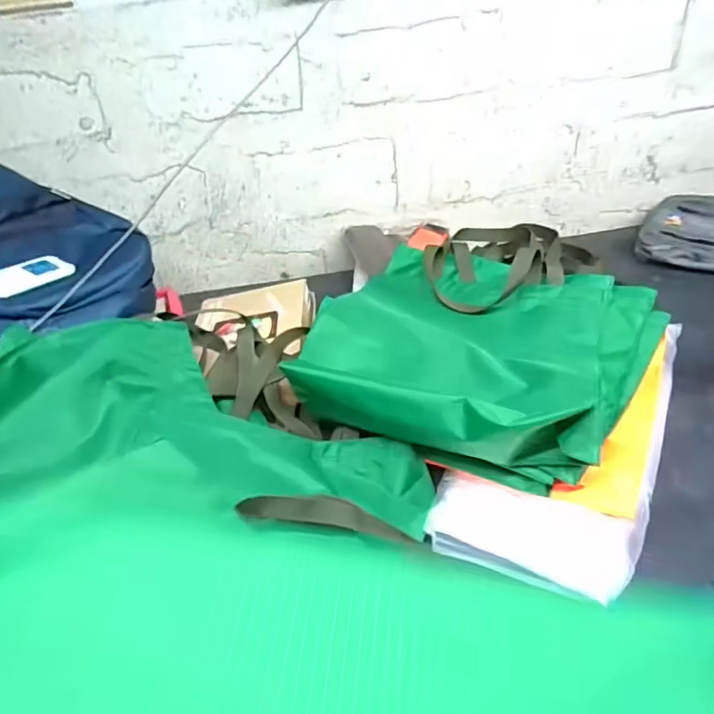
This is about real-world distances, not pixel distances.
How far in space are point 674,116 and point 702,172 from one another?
6.61 inches

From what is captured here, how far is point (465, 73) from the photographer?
1.02 m

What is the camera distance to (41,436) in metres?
0.57

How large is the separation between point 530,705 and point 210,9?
1.15m

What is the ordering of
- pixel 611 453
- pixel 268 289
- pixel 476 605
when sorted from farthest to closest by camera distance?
1. pixel 268 289
2. pixel 611 453
3. pixel 476 605

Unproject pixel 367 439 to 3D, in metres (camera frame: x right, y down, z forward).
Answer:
(0.014, 0.112, 0.688)

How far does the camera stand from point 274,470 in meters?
0.67

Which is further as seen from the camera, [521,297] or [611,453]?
[521,297]

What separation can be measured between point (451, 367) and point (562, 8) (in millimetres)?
792

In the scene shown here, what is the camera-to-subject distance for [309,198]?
1.13m

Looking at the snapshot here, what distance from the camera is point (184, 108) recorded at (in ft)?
3.30

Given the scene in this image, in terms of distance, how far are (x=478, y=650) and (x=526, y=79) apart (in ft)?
3.42

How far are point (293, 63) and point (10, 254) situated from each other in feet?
2.02

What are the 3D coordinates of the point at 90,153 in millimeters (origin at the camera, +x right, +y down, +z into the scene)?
(-543, -414, 1031)

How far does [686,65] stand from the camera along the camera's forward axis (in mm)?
1058

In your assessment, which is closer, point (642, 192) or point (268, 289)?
point (268, 289)

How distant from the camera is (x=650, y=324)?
737 millimetres

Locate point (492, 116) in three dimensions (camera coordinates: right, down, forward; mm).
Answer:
(289, -512, 1078)

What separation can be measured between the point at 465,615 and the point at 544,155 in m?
0.99

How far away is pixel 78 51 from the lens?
926 mm

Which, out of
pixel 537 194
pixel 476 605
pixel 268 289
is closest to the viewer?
pixel 476 605

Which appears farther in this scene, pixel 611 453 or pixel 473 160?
pixel 473 160

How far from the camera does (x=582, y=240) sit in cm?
124.7
